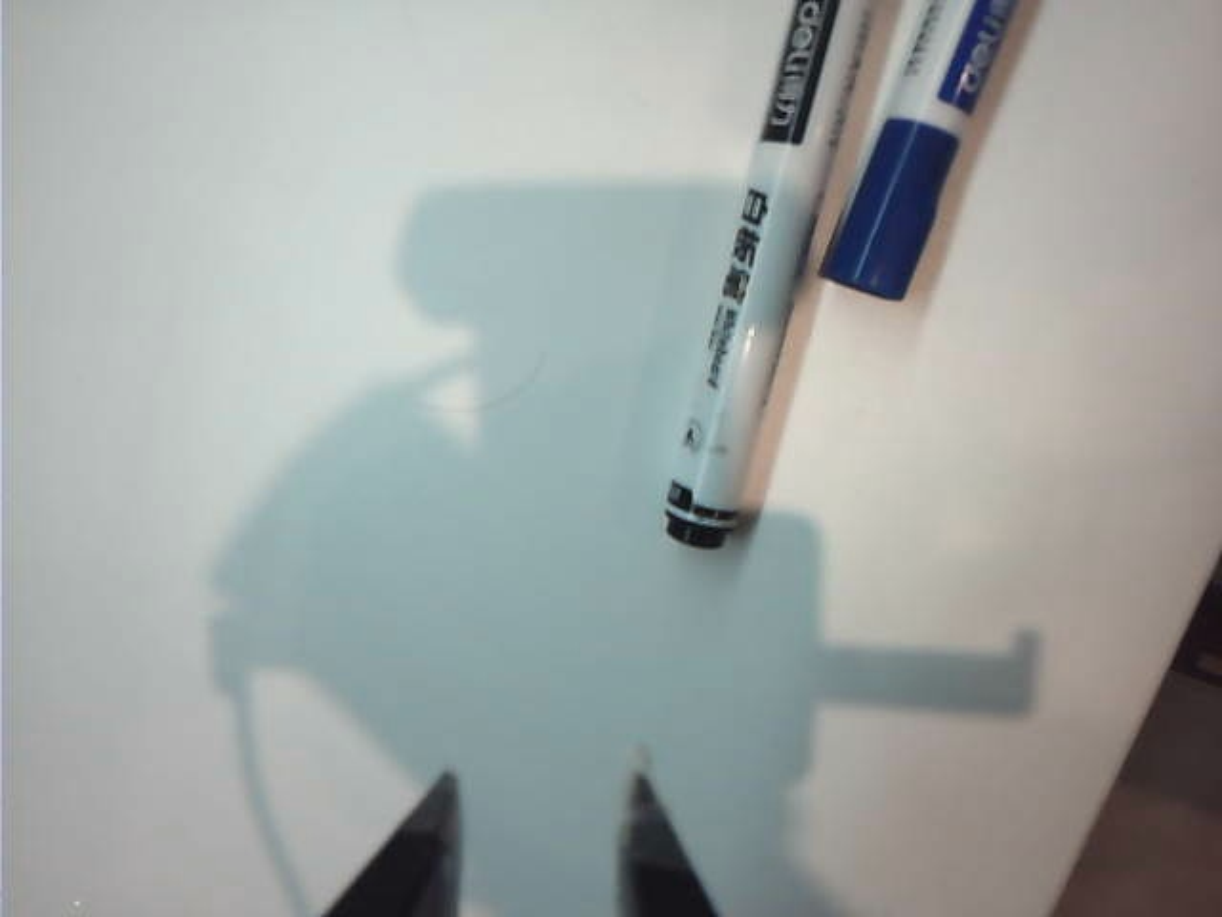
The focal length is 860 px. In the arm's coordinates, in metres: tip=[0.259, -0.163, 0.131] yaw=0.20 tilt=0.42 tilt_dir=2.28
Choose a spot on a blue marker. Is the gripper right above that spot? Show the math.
Blue marker: at (884, 228)
Spot straight below the gripper: (684, 570)
Offset right in the image ~ 0.037 m
Offset up in the image ~ 0.072 m
Image right, in the arm's axes = (cos(yaw), sin(yaw)) = (cos(0.20), sin(0.20)) = (0.980, 0.199)
Image up, in the arm's axes = (-sin(yaw), cos(yaw)) = (-0.199, 0.980)
Move = offset right * image right + offset up * image up = 0.037 * (0.980, 0.199) + 0.072 * (-0.199, 0.980) = (0.022, 0.078) m
New position = tip + move = (0.259, -0.163) + (0.022, 0.078) = (0.281, -0.085) m
Length of the move = sqrt(0.022**2 + 0.078**2) = 0.081 m
Lined up (within 0.02 m)? 0.081 >= 0.02, so no
